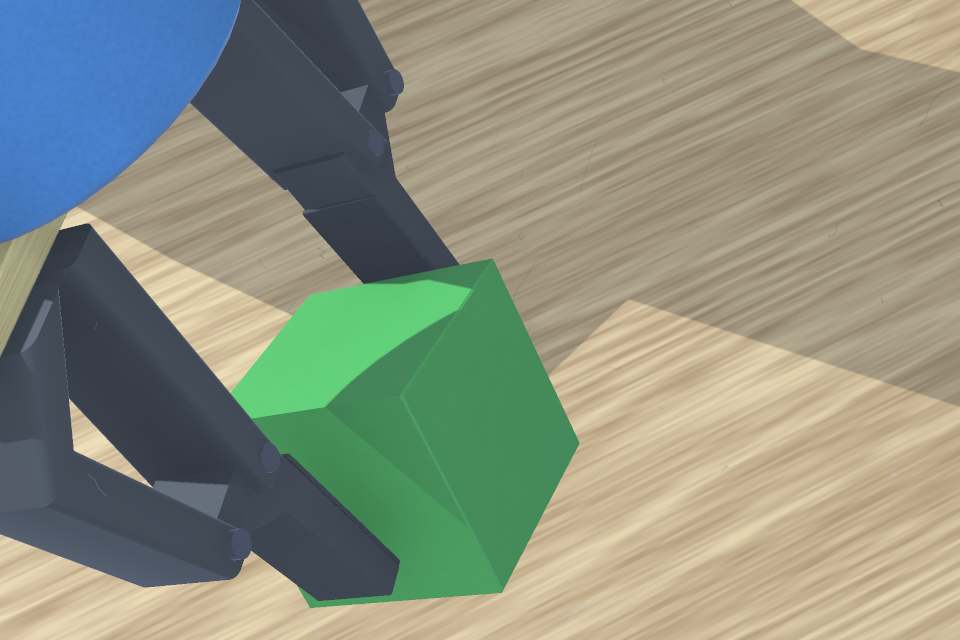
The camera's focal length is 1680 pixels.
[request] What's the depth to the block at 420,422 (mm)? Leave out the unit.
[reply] 273
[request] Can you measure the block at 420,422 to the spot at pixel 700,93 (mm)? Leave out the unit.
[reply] 202
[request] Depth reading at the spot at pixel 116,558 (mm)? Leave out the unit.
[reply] 240
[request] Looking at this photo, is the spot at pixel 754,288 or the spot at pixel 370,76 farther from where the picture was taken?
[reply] spot at pixel 754,288
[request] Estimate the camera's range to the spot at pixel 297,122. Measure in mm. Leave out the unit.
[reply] 284
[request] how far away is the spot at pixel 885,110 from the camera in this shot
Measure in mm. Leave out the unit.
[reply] 443
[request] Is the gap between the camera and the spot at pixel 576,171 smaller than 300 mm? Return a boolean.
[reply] false
